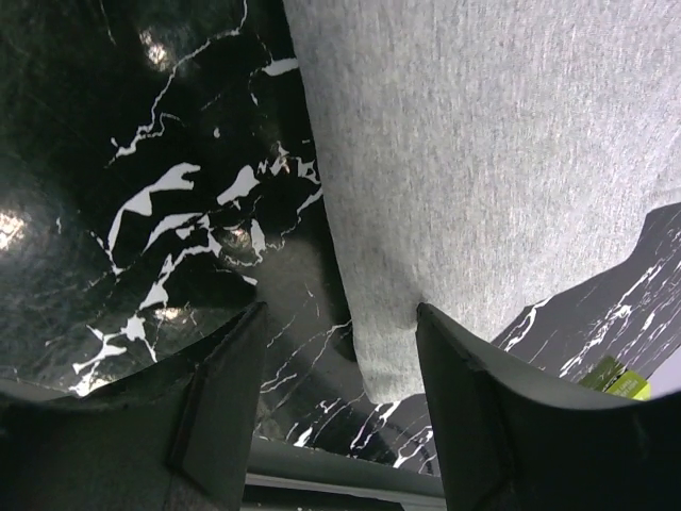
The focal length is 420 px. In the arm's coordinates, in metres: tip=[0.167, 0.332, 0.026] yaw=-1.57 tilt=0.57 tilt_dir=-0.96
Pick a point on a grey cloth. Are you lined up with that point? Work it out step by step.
Grey cloth: pixel (497, 137)
Spot straight below the gripper: (316, 286)
Error right in the picture ≈ 0.055 m
Error up in the picture ≈ 0.058 m
Picture right, in the arm's axes = (cos(yaw), sin(yaw)) = (cos(-1.57), sin(-1.57)) = (0.001, -1.000)
Picture up, in the arm's axes = (-sin(yaw), cos(yaw)) = (1.000, 0.001)
Move = error right · picture right + error up · picture up = 0.055 · (0.001, -1.000) + 0.058 · (1.000, 0.001) = (0.058, -0.055) m
Target = tip + move = (0.167, 0.332) + (0.058, -0.055) = (0.225, 0.277) m
Length of the move = √(0.058² + (-0.055)²) = 0.080 m
Lined up (within 0.02 m)? 0.080 ≥ 0.02, so no
